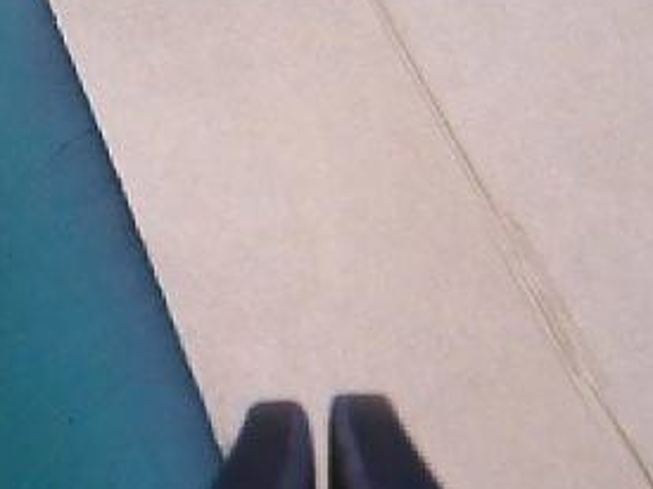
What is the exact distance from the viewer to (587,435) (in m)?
0.313

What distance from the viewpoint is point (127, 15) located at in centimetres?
35.9

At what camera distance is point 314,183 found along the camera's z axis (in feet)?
1.118

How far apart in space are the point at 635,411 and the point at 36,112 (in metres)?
0.192

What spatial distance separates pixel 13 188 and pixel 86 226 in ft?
0.084

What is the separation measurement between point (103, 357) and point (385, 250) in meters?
0.084

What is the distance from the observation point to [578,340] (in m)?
0.323

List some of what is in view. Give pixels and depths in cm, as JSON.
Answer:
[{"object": "scored creases", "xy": [506, 224], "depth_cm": 33.6}]

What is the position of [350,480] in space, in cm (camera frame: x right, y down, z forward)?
(0.2, 1.9, 9.8)

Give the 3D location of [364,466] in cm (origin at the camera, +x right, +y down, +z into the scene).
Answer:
(0.3, 1.9, 10.0)

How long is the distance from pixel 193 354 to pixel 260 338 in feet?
0.061

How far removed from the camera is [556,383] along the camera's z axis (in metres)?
0.319

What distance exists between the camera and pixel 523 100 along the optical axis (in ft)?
1.149

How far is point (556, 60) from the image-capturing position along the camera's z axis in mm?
355

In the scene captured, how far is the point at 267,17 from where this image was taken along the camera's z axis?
1.181ft
